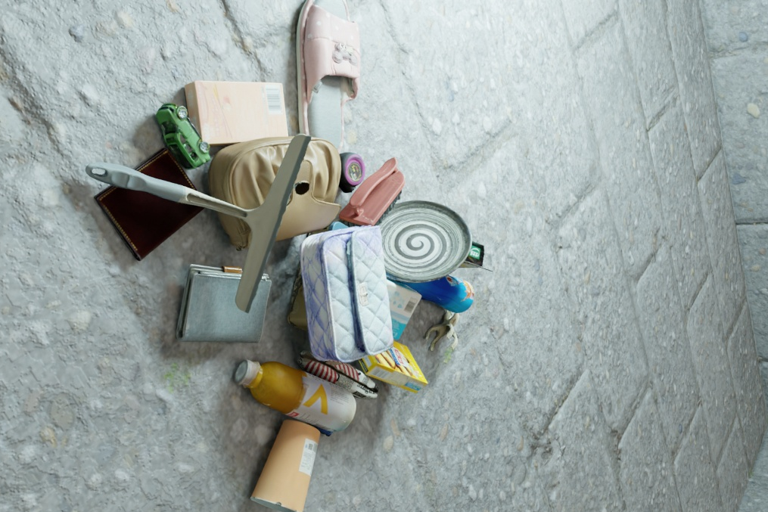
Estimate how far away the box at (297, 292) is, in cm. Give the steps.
Edge pixels: (336, 220), (293, 326)
Physical size ~ 17.9 cm
Size in the image = sqrt((336 - 293)**2 + (326 - 220)**2) = 114 px
Focal length ~ 690 px
Distance from the camera = focal length * physical size / size in the image = 690 * 17.9 / 114 = 108.3 cm
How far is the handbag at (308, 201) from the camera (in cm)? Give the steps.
Edge pixels: (208, 192), (339, 192)
Physical size ~ 18.4 cm
Size in the image = 339 - 208 = 131 px
Distance from the camera = focal length * physical size / size in the image = 690 * 18.4 / 131 = 96.9 cm
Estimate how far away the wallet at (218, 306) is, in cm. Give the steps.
Edge pixels: (180, 303), (267, 303)
Physical size ~ 11.9 cm
Size in the image = 267 - 180 = 87 px
Distance from the camera = focal length * physical size / size in the image = 690 * 11.9 / 87 = 94.4 cm
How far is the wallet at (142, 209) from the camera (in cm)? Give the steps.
Edge pixels: (114, 227), (187, 175)
Physical size ~ 11.4 cm
Size in the image = sqrt((187 - 114)**2 + (227 - 175)**2) = 90 px
Distance from the camera = focal length * physical size / size in the image = 690 * 11.4 / 90 = 87.4 cm
